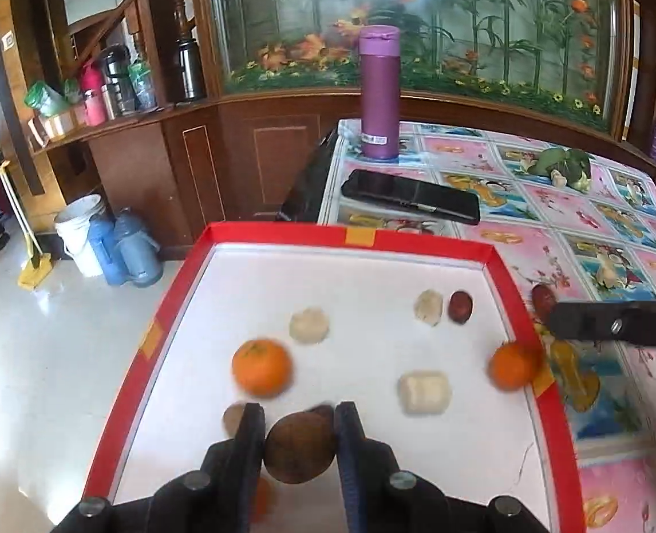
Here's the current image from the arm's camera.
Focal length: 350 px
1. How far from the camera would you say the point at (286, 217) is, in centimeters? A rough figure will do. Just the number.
41
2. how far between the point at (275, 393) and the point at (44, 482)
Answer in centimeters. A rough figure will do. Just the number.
124
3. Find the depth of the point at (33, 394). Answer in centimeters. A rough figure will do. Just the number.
101
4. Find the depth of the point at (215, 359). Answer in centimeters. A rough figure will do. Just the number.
22
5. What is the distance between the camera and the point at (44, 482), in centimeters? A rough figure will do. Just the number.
73
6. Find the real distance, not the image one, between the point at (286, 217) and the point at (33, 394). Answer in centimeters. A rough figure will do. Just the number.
142
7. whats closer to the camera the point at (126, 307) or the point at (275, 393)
point at (275, 393)
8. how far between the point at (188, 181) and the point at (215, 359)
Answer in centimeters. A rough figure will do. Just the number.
140
